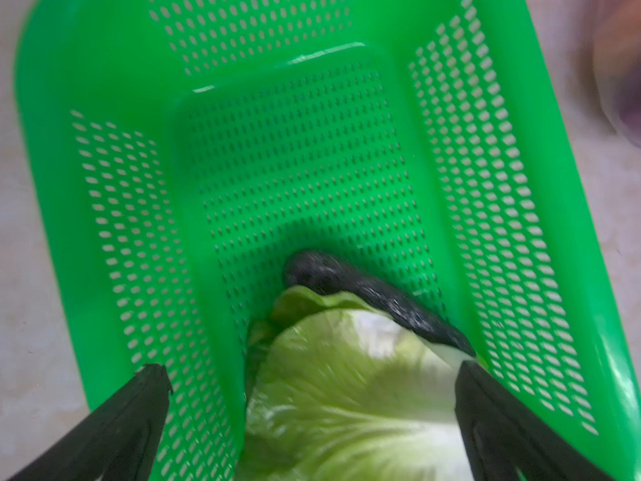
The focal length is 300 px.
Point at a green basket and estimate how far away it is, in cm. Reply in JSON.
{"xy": [263, 106], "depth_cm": 24.7}
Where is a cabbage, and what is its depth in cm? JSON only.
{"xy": [352, 423], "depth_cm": 15.4}
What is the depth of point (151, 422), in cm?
8.7
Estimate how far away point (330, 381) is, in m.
0.163
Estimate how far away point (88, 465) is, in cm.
6.3
